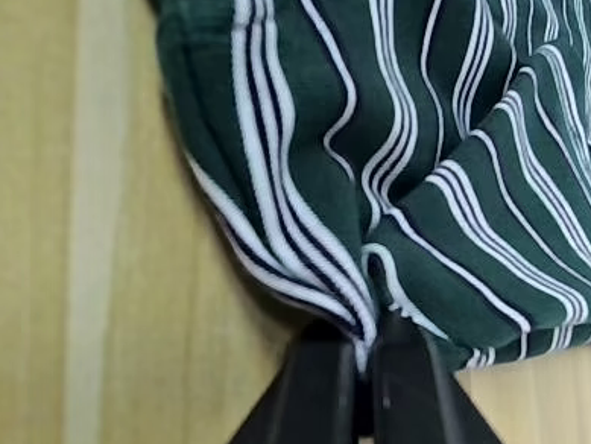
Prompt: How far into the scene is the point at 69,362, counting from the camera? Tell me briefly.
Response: The point at 69,362 sits about 3.3 in away.

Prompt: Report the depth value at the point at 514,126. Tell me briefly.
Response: Around 6.2 in.

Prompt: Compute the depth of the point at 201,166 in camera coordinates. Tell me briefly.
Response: 3.9 in or so.

